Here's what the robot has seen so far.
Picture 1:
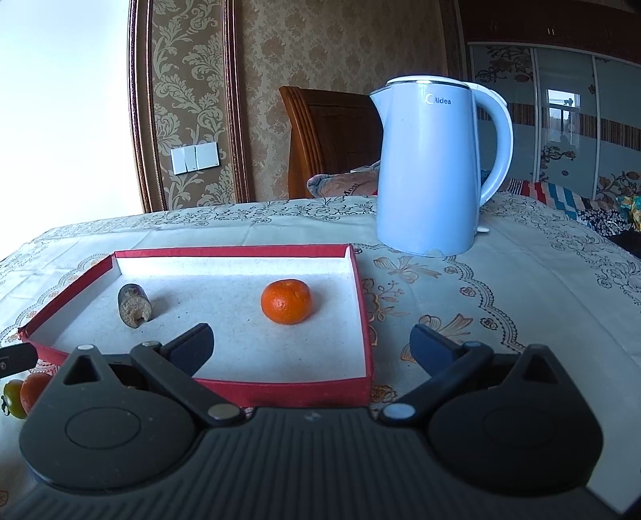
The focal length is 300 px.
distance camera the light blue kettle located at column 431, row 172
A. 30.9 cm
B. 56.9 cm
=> A.
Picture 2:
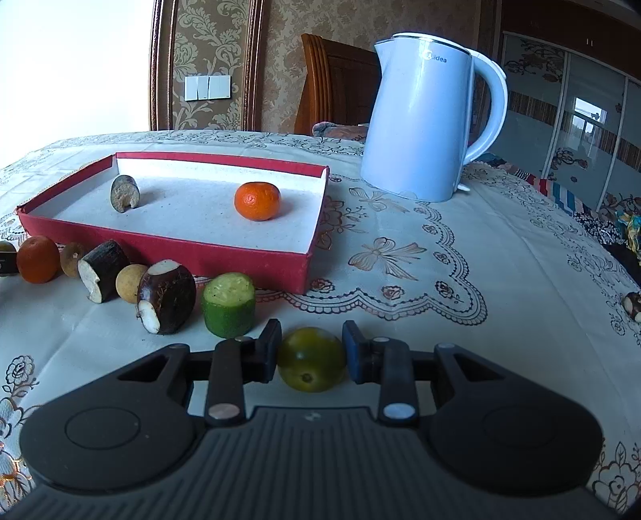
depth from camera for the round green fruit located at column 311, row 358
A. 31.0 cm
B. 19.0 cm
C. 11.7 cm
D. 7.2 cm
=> C.
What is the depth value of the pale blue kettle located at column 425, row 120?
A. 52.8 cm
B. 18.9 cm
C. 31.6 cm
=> C.
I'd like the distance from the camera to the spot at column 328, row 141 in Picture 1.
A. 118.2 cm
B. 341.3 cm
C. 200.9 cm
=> A.
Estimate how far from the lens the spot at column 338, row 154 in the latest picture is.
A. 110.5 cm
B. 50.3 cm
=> B.
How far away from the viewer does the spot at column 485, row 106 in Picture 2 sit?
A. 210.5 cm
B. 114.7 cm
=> A.
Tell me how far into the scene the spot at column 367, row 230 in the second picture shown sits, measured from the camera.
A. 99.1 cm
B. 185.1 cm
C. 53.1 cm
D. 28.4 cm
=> D.
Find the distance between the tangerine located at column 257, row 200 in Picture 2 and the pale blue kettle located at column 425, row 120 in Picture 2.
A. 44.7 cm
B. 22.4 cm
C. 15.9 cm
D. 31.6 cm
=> B.
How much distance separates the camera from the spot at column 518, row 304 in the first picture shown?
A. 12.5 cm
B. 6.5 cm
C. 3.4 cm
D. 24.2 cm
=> D.
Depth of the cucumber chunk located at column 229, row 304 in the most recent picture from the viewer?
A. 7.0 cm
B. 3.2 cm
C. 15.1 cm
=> C.
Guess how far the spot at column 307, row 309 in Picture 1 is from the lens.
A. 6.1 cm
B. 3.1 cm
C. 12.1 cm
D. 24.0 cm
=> D.
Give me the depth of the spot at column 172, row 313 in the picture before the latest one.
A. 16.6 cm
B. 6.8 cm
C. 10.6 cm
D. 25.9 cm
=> D.
